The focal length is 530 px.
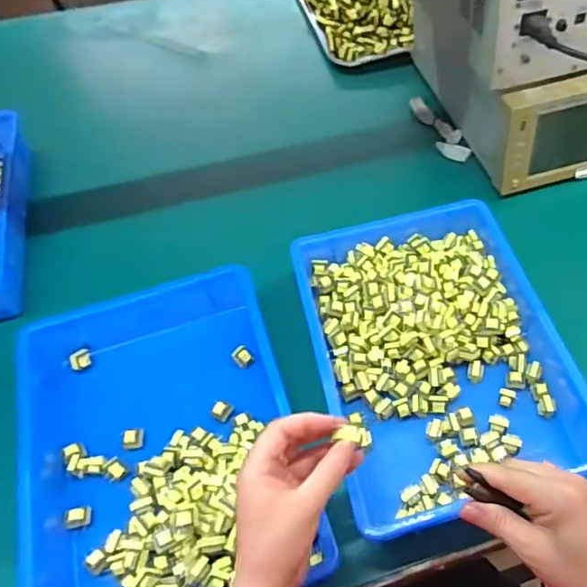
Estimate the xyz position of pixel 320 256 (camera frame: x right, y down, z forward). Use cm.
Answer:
(4.0, -4.1, 66.4)

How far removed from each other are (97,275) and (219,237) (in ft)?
0.588

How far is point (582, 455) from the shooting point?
44.2 cm

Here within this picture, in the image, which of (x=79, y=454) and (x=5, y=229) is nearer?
(x=79, y=454)

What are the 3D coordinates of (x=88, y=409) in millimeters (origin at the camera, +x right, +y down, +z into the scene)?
(-218, 136, 652)

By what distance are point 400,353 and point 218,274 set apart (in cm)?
23.6

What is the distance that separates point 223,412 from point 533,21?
0.536 m

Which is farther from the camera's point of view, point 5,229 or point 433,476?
point 5,229

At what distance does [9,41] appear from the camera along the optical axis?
47.80 inches

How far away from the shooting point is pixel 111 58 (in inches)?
46.10

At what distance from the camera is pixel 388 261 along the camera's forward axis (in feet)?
2.109

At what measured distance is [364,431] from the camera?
520 millimetres

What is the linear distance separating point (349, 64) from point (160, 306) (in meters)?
0.560

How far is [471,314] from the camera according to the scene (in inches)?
21.98

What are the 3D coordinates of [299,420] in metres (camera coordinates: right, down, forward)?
(0.008, 0.097, 0.400)

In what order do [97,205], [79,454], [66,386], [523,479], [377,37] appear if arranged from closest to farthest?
[523,479] → [79,454] → [66,386] → [97,205] → [377,37]

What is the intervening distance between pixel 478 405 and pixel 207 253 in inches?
20.19

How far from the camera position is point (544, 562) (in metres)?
0.297

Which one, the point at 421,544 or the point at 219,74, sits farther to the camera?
the point at 219,74

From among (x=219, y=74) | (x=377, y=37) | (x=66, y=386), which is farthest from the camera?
(x=219, y=74)

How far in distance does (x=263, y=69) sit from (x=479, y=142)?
0.503 meters

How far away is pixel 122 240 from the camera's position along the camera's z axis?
0.853m

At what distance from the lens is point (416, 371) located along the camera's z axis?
544 millimetres
